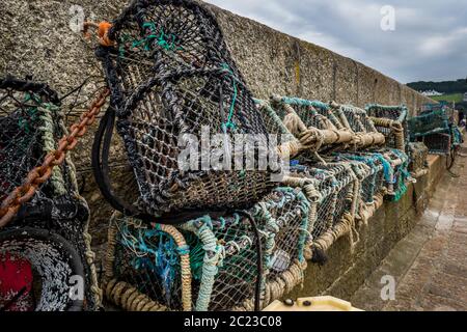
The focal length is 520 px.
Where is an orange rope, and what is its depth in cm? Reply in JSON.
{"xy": [101, 31], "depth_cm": 133.1}
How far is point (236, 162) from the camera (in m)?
1.183
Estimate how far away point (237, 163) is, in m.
1.186
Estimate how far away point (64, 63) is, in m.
1.698
